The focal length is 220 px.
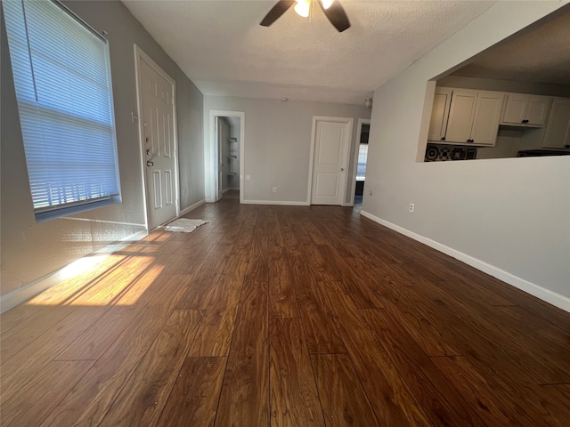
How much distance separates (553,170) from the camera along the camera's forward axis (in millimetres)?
1515

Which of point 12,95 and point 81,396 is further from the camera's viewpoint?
point 12,95

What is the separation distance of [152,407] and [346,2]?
2.95m

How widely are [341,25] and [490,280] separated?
8.58ft

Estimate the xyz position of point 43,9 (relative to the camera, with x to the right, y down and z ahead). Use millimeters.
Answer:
(-1517, -1282, 1357)

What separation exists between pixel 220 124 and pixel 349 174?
336 cm

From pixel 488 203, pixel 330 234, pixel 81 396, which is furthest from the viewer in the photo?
pixel 330 234

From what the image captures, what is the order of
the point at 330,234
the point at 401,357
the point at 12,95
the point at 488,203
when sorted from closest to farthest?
the point at 401,357 → the point at 12,95 → the point at 488,203 → the point at 330,234

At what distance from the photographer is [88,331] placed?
3.56 ft

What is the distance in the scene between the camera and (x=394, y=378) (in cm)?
89

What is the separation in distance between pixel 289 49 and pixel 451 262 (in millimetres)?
3062

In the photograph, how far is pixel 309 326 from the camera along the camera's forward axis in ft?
3.84

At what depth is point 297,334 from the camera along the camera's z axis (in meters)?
1.11

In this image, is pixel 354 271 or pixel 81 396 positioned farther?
pixel 354 271

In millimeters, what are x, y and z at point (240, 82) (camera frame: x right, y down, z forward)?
(-784, -2337, 3850)

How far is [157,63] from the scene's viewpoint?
2.70m

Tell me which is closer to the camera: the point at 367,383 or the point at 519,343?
the point at 367,383

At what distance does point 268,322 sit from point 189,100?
4.12 m

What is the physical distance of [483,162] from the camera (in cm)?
201

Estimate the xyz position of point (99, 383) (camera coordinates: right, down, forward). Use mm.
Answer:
(-705, 647, 821)

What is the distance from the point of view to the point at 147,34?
247 cm

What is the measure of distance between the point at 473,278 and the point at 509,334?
2.39ft

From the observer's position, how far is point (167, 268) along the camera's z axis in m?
1.77
